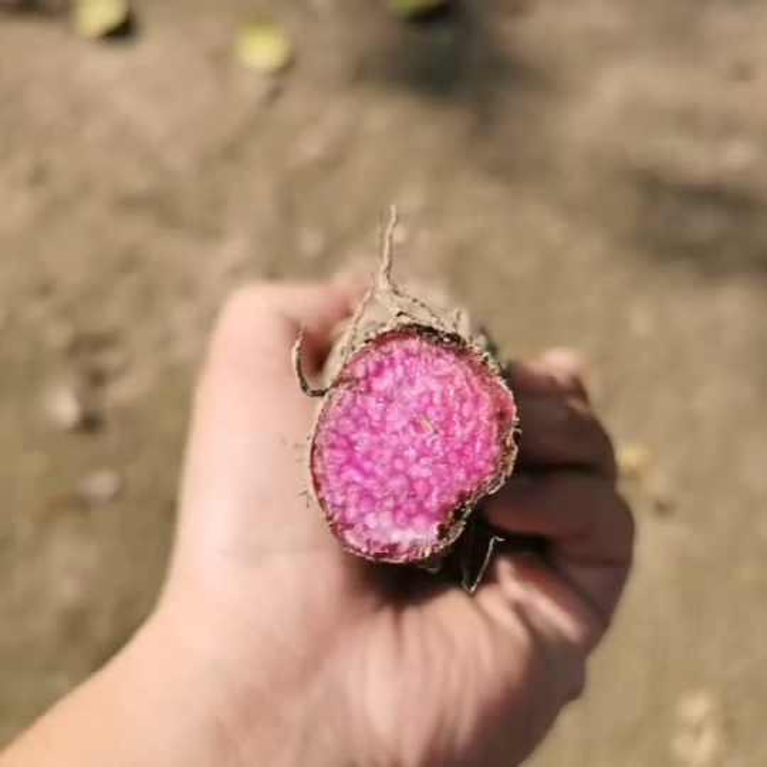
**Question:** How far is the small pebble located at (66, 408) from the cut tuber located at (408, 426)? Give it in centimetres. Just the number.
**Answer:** 27.9

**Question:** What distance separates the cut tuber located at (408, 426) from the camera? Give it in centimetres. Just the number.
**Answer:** 43.9

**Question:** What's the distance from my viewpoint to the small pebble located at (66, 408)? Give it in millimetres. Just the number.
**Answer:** 686

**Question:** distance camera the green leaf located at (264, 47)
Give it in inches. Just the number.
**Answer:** 28.9

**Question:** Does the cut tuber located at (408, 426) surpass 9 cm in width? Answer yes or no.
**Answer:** No

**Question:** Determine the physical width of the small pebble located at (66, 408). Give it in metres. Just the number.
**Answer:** 0.020

